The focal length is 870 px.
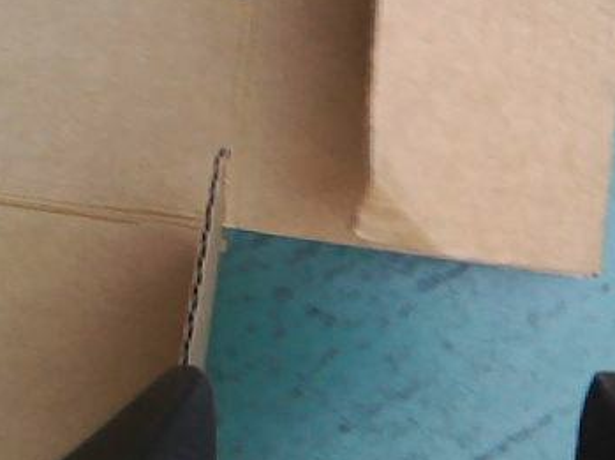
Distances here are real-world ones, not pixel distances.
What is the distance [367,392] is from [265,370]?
1.09 inches

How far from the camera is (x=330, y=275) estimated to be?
232mm

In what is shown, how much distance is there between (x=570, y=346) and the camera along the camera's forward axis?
0.235 meters

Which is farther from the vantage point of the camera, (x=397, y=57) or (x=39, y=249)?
(x=39, y=249)

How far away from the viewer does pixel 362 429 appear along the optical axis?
0.760 feet

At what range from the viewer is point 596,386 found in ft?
0.368

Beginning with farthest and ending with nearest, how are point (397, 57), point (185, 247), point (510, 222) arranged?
point (185, 247)
point (510, 222)
point (397, 57)

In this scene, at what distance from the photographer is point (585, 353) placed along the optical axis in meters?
0.236

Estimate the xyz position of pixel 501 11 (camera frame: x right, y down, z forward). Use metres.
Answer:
(0.042, -0.048, 0.186)

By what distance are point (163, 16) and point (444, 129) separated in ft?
0.302

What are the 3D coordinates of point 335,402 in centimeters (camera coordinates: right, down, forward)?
(0.8, 4.5, 23.1)

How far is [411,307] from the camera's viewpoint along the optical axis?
0.233 m

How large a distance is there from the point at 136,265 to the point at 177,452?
128 mm

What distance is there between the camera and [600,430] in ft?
0.354

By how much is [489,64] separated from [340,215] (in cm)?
6.5

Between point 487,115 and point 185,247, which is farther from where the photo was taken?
point 185,247

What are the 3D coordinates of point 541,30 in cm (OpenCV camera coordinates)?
(5.5, -4.7, 19.8)

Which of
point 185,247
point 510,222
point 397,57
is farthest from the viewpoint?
point 185,247

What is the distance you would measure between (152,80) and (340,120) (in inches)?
1.96

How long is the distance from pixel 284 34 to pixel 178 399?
143 mm

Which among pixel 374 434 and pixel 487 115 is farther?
pixel 374 434

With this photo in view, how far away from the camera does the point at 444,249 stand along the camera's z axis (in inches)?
6.96

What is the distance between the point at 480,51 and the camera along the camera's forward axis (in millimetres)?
181
